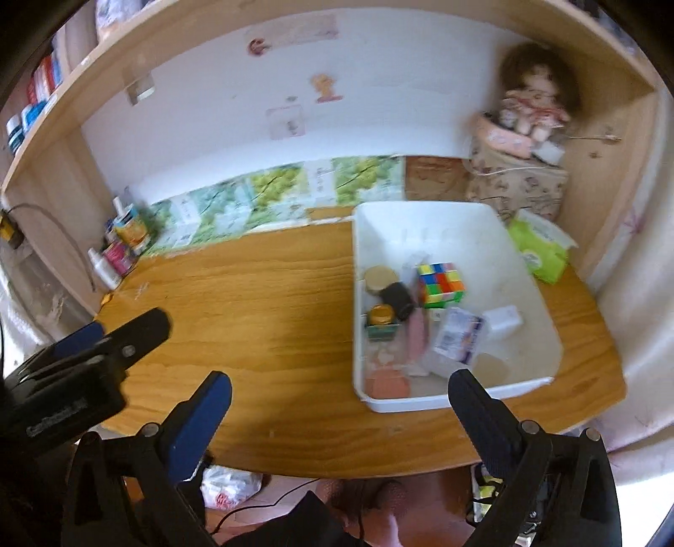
Q1. Using depth, how far is the white plastic bin at [421, 219] from the multicoloured puzzle cube at [439, 283], in mm?
A1. About 148 mm

Q2. Using depth, how far is the spot at [299, 377] from the wooden counter at [252, 316], in mm?
A2. About 134 mm

Q3. Using depth, how far is the spot at [246, 295] from the spot at [264, 197], in mm?
A3. About 274 mm

Q4. Using depth, how far is the spot at [212, 494] from the spot at [551, 268], in mm?
A4. About 1139 mm

Q5. Using depth, how far is the spot at [369, 486] from the spot at [347, 264], in mm?
A5. About 776 mm

